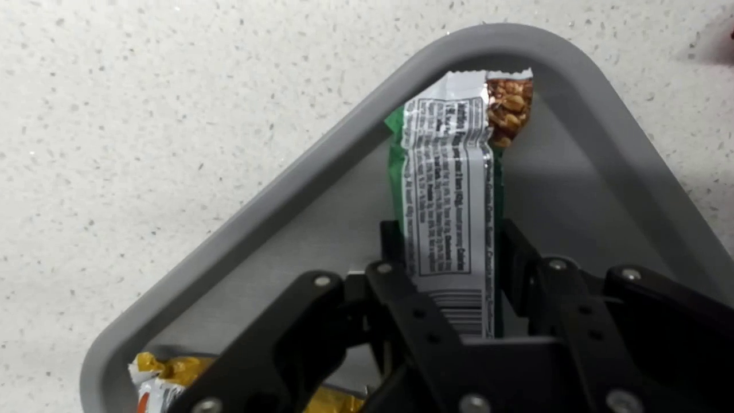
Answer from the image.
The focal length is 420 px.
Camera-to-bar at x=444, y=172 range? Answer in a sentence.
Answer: From the lens, the bar at x=444, y=172 is about 5.8 inches away.
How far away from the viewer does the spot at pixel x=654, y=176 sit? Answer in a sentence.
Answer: The spot at pixel x=654, y=176 lies at roughly 7.1 inches from the camera.
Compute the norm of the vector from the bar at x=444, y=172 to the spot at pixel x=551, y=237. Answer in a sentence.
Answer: The bar at x=444, y=172 and the spot at pixel x=551, y=237 are 3.6 inches apart.
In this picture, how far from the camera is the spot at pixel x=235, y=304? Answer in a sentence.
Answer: The spot at pixel x=235, y=304 lies at roughly 8.5 inches from the camera.
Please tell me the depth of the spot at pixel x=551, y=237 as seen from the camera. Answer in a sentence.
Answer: The spot at pixel x=551, y=237 appears at a camera distance of 8.1 inches.
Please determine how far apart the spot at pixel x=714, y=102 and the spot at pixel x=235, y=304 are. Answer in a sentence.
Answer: Between the spot at pixel x=714, y=102 and the spot at pixel x=235, y=304, the distance is 9.8 inches.
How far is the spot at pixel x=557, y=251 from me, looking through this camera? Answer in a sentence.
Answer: The spot at pixel x=557, y=251 lies at roughly 8.2 inches from the camera.
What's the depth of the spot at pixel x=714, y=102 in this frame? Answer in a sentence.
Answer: The distance from the camera to the spot at pixel x=714, y=102 comes out to 7.5 inches.
